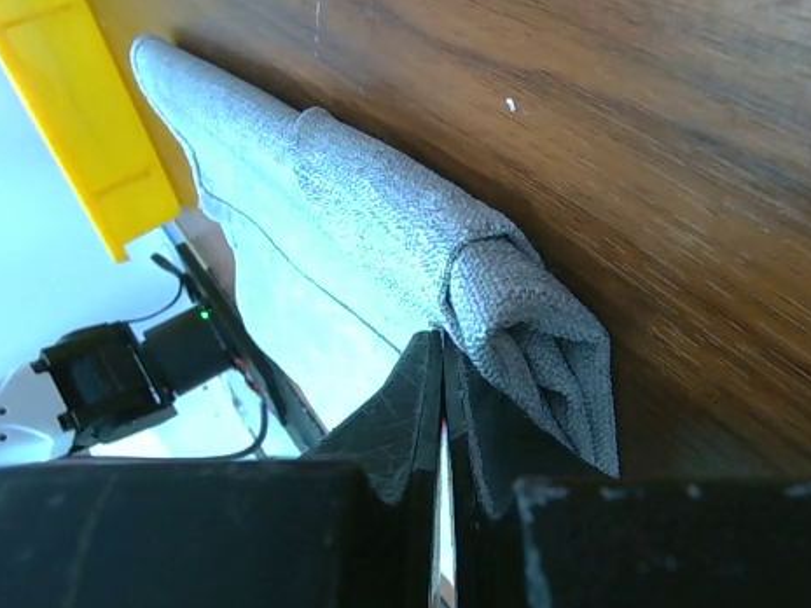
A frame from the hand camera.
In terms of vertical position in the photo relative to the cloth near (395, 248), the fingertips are further down.
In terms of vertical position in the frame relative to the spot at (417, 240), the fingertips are further down.
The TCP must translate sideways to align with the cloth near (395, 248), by 0.009 m to the left.
